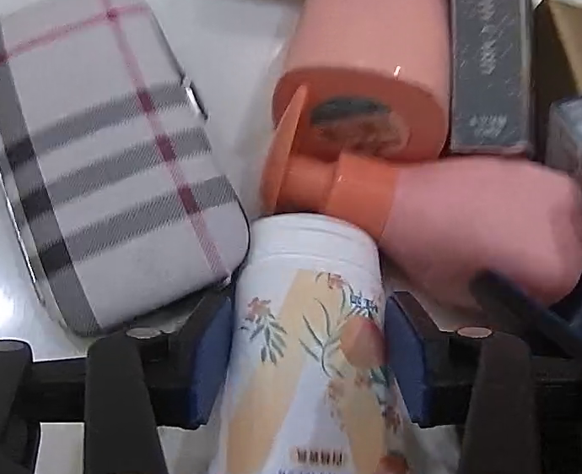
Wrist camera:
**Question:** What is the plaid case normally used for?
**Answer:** Holding and carrying small items

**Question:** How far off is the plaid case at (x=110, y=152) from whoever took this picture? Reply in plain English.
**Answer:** Seen from the camera, the plaid case at (x=110, y=152) lies at a depth of 17.1 cm.

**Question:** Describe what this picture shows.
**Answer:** A gripper is closing around a white bottle with a floral pattern, with a plaid case, pink and orange containers and some boxes around it on a white surface.

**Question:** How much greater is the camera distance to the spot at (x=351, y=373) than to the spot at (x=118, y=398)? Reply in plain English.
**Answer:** Relative to the spot at (x=118, y=398), the spot at (x=351, y=373) is further back by 5.5 cm.

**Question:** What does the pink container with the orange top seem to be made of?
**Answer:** It seems to be made of plastic.

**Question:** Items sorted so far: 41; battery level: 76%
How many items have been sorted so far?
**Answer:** 41 items

